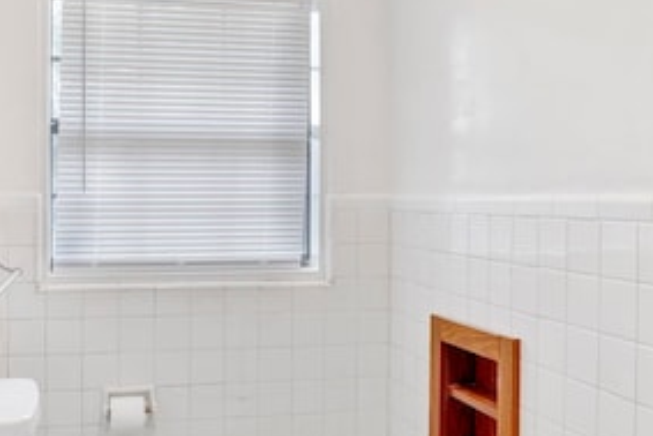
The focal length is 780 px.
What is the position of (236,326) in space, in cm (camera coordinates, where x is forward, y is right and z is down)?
(261, -31, 36)

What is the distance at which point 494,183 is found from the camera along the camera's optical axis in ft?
6.69

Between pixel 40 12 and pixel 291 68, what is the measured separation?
850 mm

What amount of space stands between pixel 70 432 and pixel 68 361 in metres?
0.23

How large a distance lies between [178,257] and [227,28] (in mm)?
798

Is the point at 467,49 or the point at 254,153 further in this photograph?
the point at 254,153

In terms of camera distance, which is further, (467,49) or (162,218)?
(162,218)

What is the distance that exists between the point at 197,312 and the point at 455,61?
1156 millimetres

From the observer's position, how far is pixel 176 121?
103 inches

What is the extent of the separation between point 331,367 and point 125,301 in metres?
0.74

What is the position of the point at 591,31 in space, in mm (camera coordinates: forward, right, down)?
(1655, 553, -392)

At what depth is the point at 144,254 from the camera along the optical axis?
259cm

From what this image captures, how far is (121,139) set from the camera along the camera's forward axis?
8.43 ft

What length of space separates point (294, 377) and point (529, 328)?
1.02 meters

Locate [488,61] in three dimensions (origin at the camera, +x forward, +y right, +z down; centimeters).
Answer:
(207, 42, -41)

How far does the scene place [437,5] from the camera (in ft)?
7.73

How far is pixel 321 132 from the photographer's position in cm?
270

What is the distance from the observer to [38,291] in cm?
245

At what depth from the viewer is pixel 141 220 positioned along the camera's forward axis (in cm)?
259

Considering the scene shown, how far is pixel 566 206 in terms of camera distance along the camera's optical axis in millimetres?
1741

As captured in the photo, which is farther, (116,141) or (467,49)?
(116,141)
